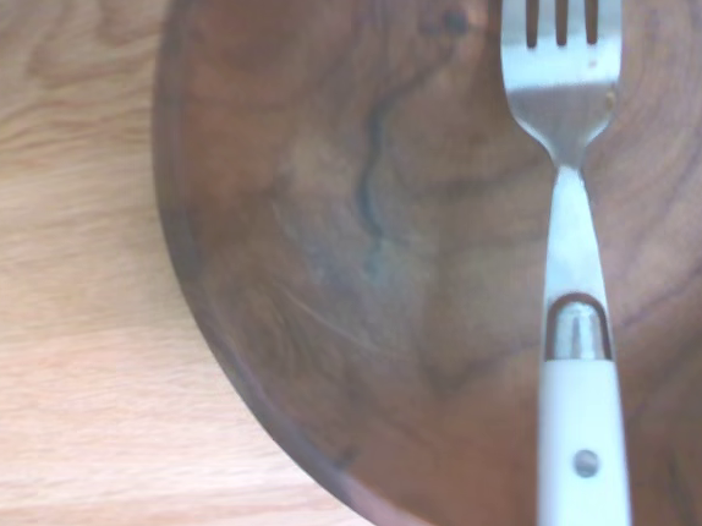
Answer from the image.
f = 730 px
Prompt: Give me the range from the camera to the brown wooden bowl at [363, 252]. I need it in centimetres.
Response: approximately 19.2 cm

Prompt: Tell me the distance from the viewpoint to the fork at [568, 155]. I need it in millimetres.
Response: approximately 173 mm

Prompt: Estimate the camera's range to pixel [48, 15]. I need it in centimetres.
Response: approximately 21.6 cm

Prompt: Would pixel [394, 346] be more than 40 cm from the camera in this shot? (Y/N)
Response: N

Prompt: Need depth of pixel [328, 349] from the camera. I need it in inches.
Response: approximately 7.0 in

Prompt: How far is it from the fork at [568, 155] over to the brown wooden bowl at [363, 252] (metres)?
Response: approximately 0.056 m

